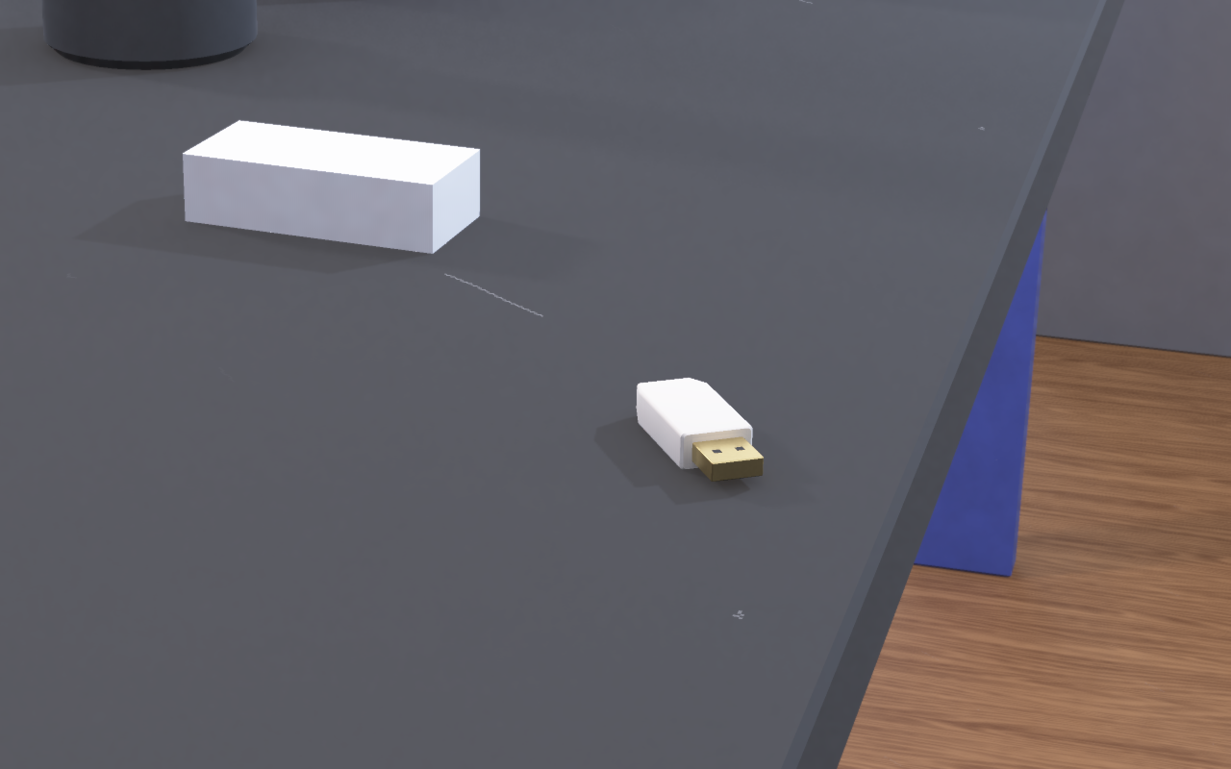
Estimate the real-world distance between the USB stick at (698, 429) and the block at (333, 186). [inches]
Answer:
They're about 6.9 inches apart.
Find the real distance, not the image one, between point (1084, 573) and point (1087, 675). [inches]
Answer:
Best guess: 8.8 inches.
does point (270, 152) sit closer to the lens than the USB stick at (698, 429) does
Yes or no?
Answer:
no
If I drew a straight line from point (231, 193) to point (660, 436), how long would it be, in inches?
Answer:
approx 7.4 inches
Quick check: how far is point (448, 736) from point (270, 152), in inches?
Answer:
Close to 11.6 inches.
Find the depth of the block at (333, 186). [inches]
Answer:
Its depth is about 27.8 inches.
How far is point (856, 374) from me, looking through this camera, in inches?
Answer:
Its depth is about 24.8 inches.
